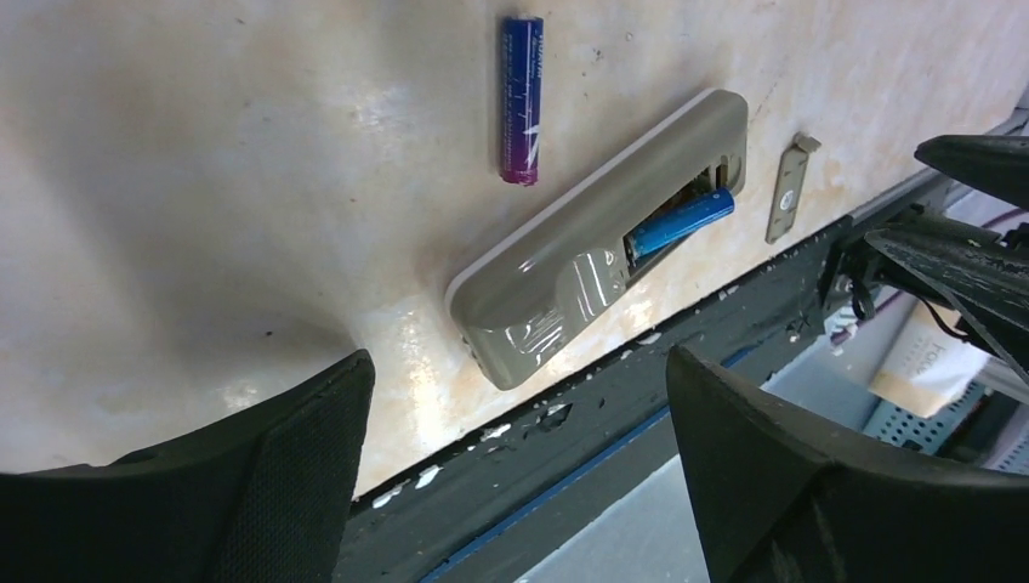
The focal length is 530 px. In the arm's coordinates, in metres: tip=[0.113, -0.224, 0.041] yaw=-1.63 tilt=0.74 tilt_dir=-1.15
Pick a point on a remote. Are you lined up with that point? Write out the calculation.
Remote: at (570, 261)
Going straight down, the gripper lands at: (501, 342)
Offset right in the picture ≈ 0.027 m
Offset up in the picture ≈ 0.019 m
Picture right, in the arm's axes = (cos(yaw), sin(yaw)) = (cos(-1.63), sin(-1.63)) = (-0.059, -0.998)
Picture up, in the arm's axes = (-sin(yaw), cos(yaw)) = (0.998, -0.059)
Move = offset right × picture right + offset up × picture up = 0.027 × (-0.059, -0.998) + 0.019 × (0.998, -0.059) = (0.017, -0.028) m
Goal = tip + move = (0.113, -0.224) + (0.017, -0.028) = (0.130, -0.252) m
Length of the move = √(0.017² + (-0.028)²) = 0.033 m
Lined up (within 0.02 m)? 0.033 ≥ 0.02, so no
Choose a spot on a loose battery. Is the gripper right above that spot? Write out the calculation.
Loose battery: at (522, 101)
Going straight down, the gripper lands at: (501, 342)
Offset right in the picture ≈ 0.017 m
Offset up in the picture ≈ 0.065 m
Picture right, in the arm's axes = (cos(yaw), sin(yaw)) = (cos(-1.63), sin(-1.63)) = (-0.059, -0.998)
Picture up, in the arm's axes = (-sin(yaw), cos(yaw)) = (0.998, -0.059)
Move = offset right × picture right + offset up × picture up = 0.017 × (-0.059, -0.998) + 0.065 × (0.998, -0.059) = (0.064, -0.021) m
Goal = tip + move = (0.113, -0.224) + (0.064, -0.021) = (0.177, -0.245) m
Length of the move = √(0.064² + (-0.021)²) = 0.067 m
Lined up (within 0.02 m)? 0.067 ≥ 0.02, so no
